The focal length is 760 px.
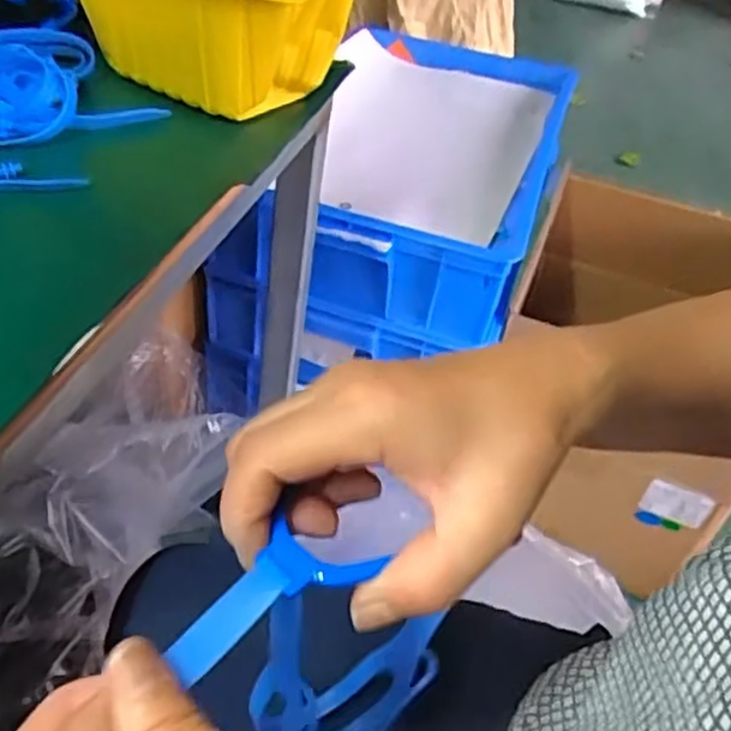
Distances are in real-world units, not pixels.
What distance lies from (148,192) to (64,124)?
3.26 inches

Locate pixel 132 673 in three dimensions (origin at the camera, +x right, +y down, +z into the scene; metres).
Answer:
(-0.062, 0.082, 0.200)

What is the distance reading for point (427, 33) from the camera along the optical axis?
161.4 cm

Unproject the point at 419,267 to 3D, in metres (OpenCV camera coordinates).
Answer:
(0.062, -0.116, 0.898)

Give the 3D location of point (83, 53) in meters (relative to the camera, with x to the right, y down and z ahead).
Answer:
(-0.244, -0.270, 0.642)

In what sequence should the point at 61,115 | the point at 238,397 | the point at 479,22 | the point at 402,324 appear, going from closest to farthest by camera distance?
1. the point at 61,115
2. the point at 402,324
3. the point at 238,397
4. the point at 479,22

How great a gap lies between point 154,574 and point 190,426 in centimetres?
41.7

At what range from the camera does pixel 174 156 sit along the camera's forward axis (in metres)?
0.605

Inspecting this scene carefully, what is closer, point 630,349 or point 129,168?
point 630,349

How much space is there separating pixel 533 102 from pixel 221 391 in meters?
0.690

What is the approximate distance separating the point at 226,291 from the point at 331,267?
0.168 m

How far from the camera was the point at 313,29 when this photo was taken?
59.8 cm

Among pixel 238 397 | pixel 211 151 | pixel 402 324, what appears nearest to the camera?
pixel 211 151

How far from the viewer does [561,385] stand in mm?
259

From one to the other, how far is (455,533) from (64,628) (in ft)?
2.614

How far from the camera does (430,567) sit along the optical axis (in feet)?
0.752

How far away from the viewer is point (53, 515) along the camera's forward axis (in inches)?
35.27

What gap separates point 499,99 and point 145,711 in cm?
123.0

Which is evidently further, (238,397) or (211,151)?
(238,397)

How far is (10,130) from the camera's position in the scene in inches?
21.45

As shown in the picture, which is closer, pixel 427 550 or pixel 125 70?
pixel 427 550

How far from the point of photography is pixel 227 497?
23.6 cm

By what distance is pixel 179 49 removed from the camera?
0.590 metres
